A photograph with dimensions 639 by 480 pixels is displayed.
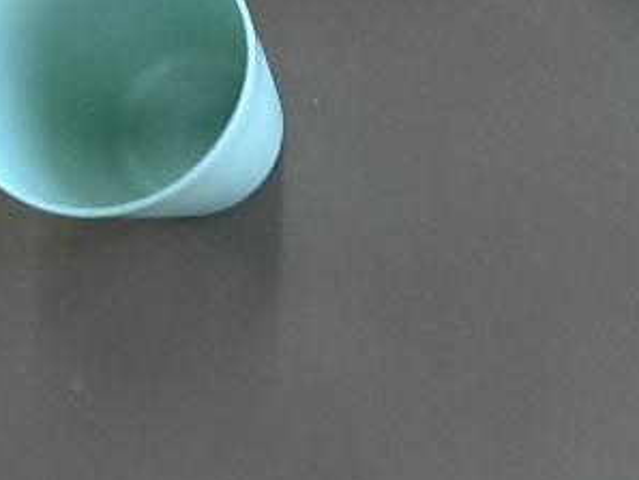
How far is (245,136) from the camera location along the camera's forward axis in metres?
0.258

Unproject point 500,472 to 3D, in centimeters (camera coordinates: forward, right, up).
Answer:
(30.4, 5.6, -7.2)

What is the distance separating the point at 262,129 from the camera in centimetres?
28.0

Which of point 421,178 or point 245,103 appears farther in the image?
point 421,178

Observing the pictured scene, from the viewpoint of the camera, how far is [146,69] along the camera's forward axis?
1.077ft

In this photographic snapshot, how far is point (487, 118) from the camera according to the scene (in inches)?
12.41

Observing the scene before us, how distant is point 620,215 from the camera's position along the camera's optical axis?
12.00 inches

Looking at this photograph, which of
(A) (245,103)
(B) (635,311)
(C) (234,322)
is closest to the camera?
(A) (245,103)

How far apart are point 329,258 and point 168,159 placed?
2.44 inches

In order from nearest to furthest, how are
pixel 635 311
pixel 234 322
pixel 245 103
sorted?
pixel 245 103 → pixel 635 311 → pixel 234 322

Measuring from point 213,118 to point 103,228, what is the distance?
0.165 feet

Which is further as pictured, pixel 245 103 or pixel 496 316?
pixel 496 316

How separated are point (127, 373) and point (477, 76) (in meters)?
0.147

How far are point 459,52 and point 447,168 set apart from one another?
3.9cm

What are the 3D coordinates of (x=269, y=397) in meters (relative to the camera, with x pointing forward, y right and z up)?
(0.319, -0.015, -0.050)

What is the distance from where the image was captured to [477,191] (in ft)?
1.029

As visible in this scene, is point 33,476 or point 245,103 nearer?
point 245,103

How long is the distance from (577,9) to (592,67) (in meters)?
0.020

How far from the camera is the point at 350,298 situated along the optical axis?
318 millimetres

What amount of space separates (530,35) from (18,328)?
19.1 cm

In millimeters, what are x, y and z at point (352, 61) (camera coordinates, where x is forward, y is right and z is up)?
(325, 11, 59)

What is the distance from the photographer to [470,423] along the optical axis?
0.307m

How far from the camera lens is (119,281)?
33.2cm
